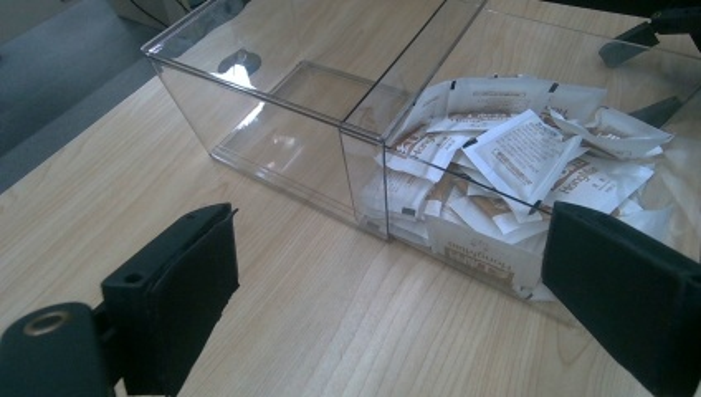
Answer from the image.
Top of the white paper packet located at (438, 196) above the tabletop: 54 mm
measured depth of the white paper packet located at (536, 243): 206 mm
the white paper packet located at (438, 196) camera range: 228 mm
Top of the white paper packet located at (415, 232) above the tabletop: 39 mm
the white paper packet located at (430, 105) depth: 257 mm
